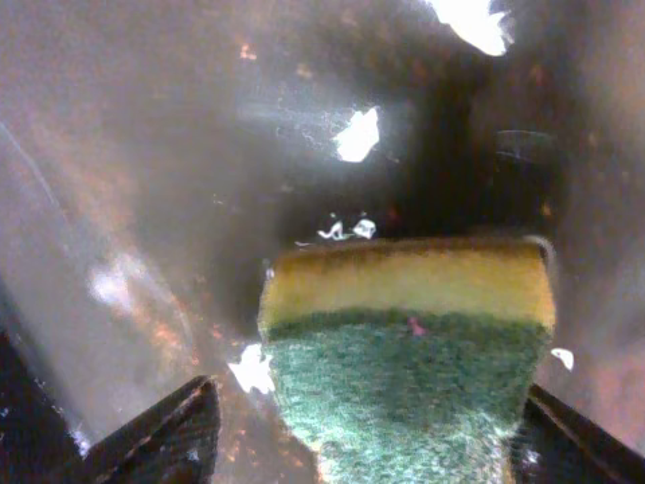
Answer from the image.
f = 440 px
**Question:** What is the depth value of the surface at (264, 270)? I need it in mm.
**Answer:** 107 millimetres.

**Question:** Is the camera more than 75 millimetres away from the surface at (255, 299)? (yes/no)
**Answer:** Yes.

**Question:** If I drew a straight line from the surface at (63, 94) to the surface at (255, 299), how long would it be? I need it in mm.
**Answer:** 62 millimetres.

